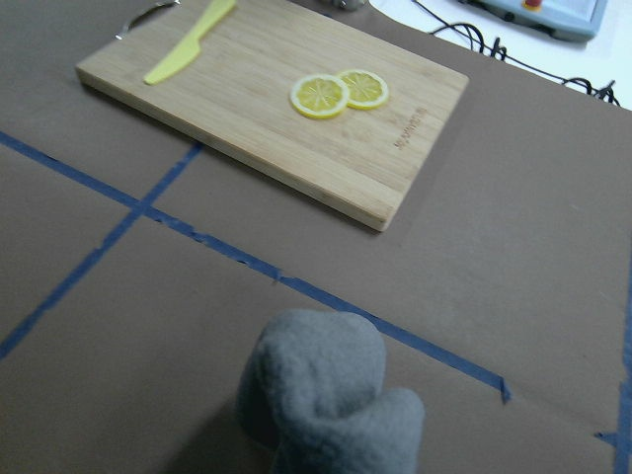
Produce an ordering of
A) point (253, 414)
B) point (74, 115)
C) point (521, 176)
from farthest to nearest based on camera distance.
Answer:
point (521, 176) → point (74, 115) → point (253, 414)

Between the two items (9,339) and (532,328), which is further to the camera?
(532,328)

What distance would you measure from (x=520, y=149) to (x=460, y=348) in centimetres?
24.0

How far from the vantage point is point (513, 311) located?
0.36 m

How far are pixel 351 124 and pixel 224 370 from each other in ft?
0.83

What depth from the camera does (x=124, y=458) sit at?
265 mm

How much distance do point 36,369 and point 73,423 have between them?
0.04 m

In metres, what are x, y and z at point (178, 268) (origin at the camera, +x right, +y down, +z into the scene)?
(-0.103, 0.024, 0.340)

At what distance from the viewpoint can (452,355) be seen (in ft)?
1.08

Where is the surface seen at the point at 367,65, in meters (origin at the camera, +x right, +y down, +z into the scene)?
(0.054, -0.182, 0.489)

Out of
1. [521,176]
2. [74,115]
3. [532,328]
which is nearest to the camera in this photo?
[532,328]

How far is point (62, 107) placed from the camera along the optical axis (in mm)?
417

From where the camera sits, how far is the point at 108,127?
0.41 meters

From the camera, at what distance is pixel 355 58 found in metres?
0.49

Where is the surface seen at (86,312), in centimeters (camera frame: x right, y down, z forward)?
(-15.8, 5.3, 31.2)

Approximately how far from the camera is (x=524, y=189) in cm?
43.5

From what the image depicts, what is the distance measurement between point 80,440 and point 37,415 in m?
0.03

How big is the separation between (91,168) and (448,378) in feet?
1.07

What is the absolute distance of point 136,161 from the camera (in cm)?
39.3

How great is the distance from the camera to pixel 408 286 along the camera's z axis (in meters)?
0.36

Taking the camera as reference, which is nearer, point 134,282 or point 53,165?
point 134,282

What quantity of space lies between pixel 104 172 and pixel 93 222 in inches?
2.04

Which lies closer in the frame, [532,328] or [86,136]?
[532,328]
